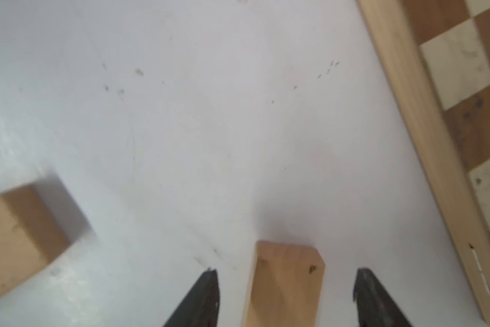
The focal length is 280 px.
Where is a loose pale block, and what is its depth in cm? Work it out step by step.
Location: (284, 314)
Edges: (246, 314), (315, 326)
Apparent size = √((315 − 246)² + (326 − 314)²) = 70 px
True size ≈ 2.7 cm
Distance = focal length × true size ÷ apparent size = 280 × 2.7 ÷ 70 = 10.8 cm
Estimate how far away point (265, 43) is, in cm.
12.7
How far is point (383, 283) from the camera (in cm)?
14.2
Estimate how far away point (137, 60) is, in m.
0.12
